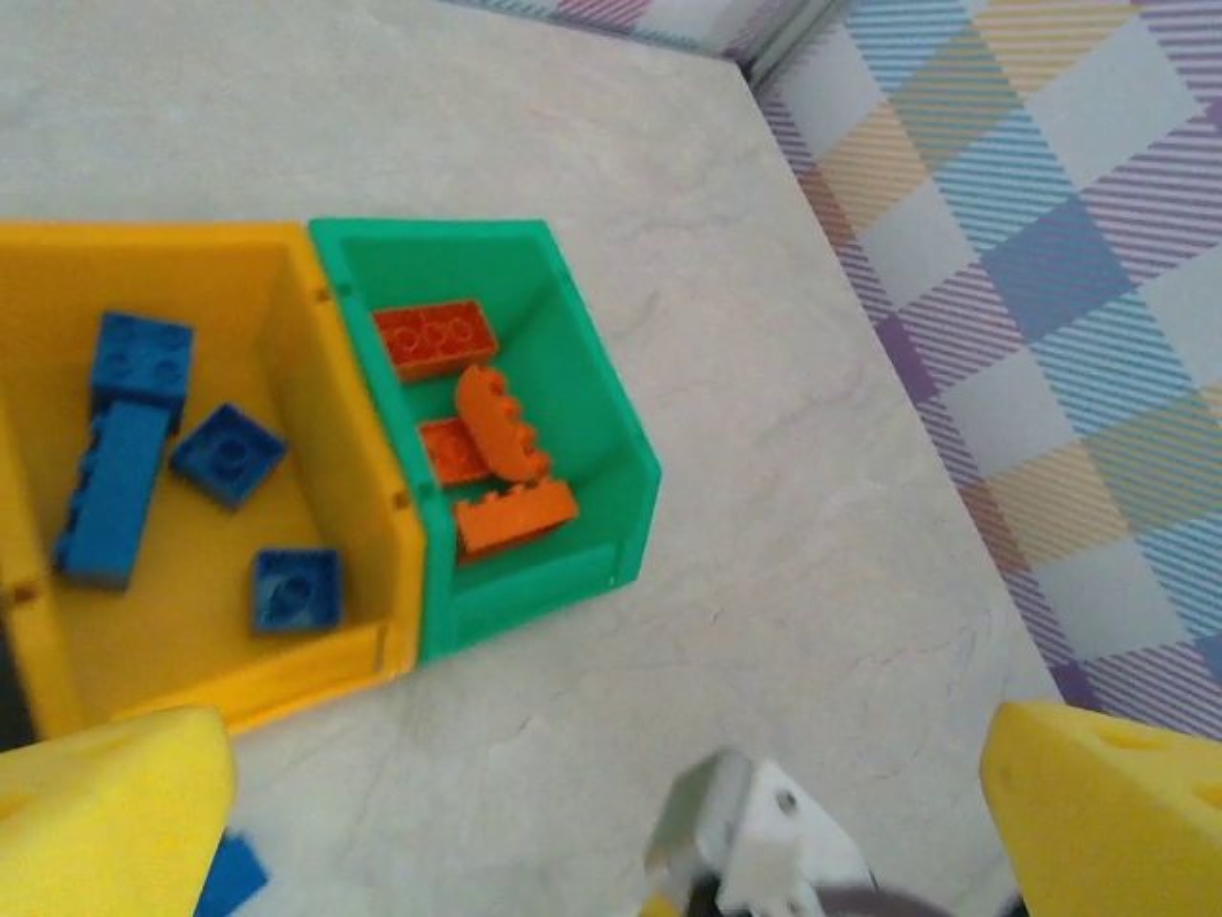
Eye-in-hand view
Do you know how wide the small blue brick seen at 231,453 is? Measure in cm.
Close to 3.2 cm.
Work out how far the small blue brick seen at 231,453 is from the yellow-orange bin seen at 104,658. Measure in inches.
About 3.5 in.
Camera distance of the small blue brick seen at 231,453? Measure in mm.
Around 308 mm.
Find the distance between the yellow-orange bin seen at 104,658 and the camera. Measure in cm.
I'd estimate 27.0 cm.
